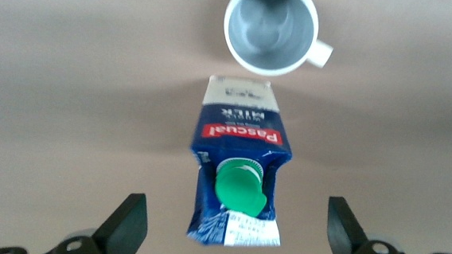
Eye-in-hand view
Confirm or deny: the milk located at (239, 173) is wider than 0.1 m. Return a boolean. -> false
What's the spatial distance between the milk located at (239, 173) and the beige-grey cup located at (270, 25), in meters? -> 0.213
How far off is the beige-grey cup located at (270, 25) from whoever took this picture, in meters? -> 0.362
